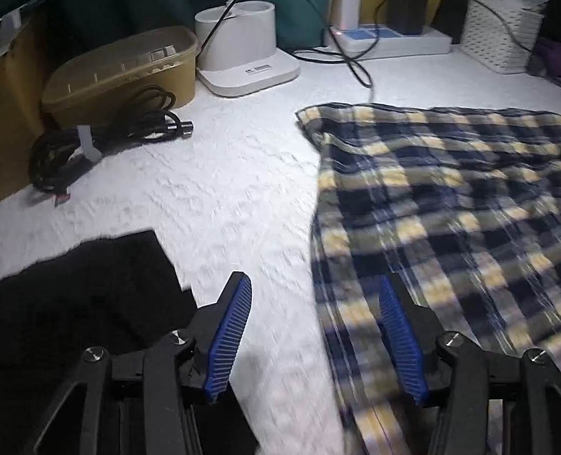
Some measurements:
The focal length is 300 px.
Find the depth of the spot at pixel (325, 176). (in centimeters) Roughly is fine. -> 19
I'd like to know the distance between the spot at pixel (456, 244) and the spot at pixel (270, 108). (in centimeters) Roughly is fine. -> 19
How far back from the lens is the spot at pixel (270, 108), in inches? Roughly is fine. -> 10
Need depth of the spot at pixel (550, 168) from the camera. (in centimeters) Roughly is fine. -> 18
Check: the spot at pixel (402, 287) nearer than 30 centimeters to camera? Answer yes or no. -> yes
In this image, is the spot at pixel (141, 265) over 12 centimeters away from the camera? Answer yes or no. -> yes
